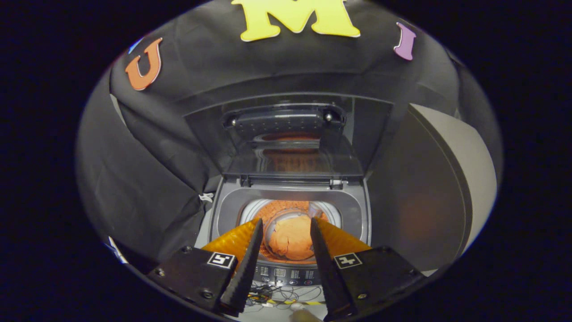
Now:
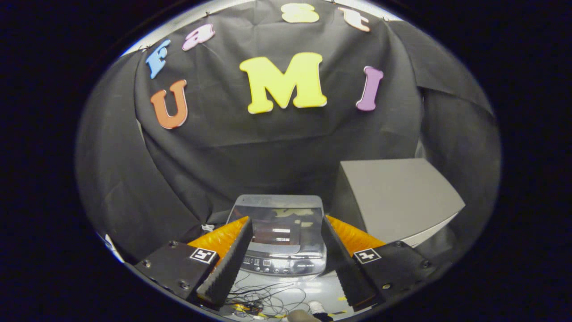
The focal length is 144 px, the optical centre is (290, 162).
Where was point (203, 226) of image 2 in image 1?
[200, 196]
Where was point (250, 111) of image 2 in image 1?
[244, 39]
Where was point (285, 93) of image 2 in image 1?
[298, 17]
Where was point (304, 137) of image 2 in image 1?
[326, 72]
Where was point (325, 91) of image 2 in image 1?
[355, 24]
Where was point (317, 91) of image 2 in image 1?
[345, 20]
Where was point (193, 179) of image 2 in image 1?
[179, 143]
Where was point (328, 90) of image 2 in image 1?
[359, 25]
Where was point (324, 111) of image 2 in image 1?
[356, 43]
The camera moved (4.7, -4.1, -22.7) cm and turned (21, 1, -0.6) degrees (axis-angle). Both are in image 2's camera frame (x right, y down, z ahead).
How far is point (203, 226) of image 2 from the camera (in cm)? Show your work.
Same point in image 1: (200, 196)
Lens distortion: too large to triangulate
Estimated depth ≈ 102.8 cm
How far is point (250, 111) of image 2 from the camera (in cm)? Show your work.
Same point in image 1: (244, 39)
Lens distortion: too large to triangulate
Estimated depth ≈ 60.4 cm
